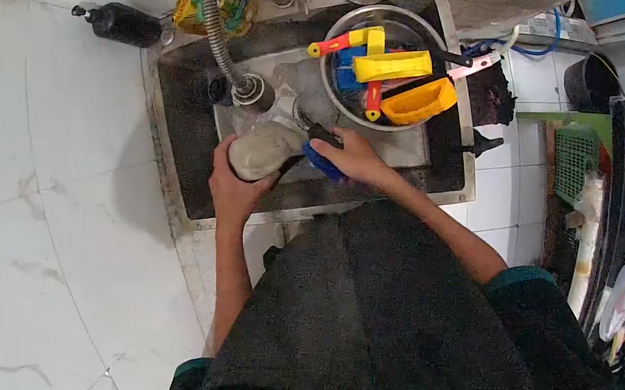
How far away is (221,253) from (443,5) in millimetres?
572

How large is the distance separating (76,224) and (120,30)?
1.119 ft

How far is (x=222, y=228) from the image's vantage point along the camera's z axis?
458mm

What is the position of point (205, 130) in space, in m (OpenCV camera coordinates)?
(-0.255, -0.159, 0.701)

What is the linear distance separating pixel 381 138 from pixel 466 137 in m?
0.33

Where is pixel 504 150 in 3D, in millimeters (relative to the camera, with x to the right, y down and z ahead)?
(855, -202, 1166)

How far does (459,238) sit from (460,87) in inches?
11.01

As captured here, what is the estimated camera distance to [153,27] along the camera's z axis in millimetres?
472

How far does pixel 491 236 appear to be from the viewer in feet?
4.15

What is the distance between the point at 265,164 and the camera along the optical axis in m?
0.48

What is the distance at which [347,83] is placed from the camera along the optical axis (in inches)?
18.91

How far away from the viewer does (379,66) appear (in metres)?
0.40

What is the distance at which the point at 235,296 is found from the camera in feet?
1.45

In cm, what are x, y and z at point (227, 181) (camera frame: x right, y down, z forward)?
(-13.0, -2.1, 46.2)

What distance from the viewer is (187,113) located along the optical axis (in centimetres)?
65.8

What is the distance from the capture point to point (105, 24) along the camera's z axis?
0.38 meters

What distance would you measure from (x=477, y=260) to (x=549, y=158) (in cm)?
119.3
